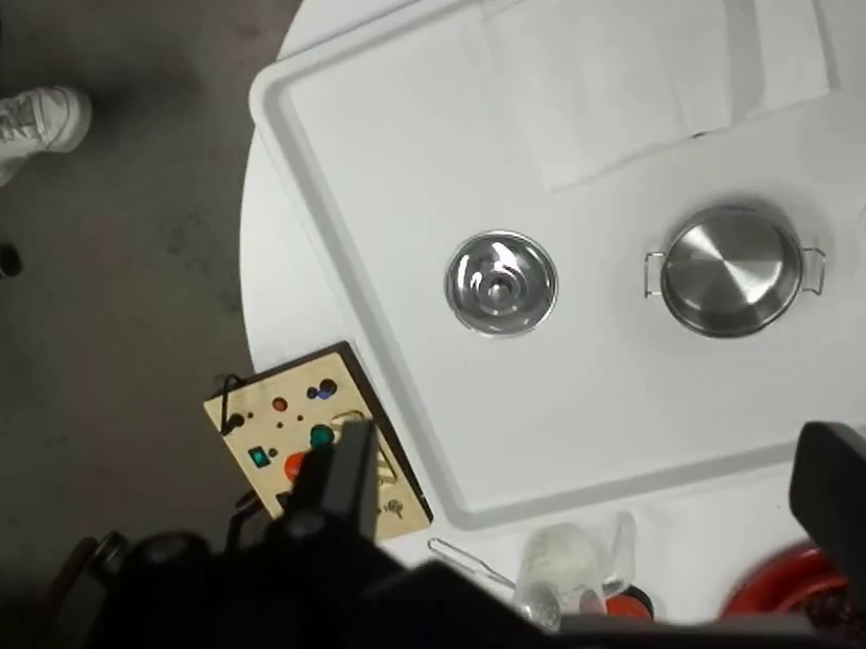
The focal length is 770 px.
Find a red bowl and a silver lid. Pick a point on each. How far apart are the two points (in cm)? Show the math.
Red bowl: at (796, 575), depth ≈ 67.9 cm
Silver lid: at (500, 272), depth ≈ 63.5 cm
Offset in the image plane ≈ 37.4 cm
Depth offset = 67.9 − 63.5 = 4.4 cm
Distance = √(offset in the image plane² + depth offset²) = √(37.4² + 4.4²) = 37.7 cm
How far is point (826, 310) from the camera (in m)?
0.598
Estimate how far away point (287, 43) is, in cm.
58.1
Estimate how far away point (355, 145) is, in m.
0.615
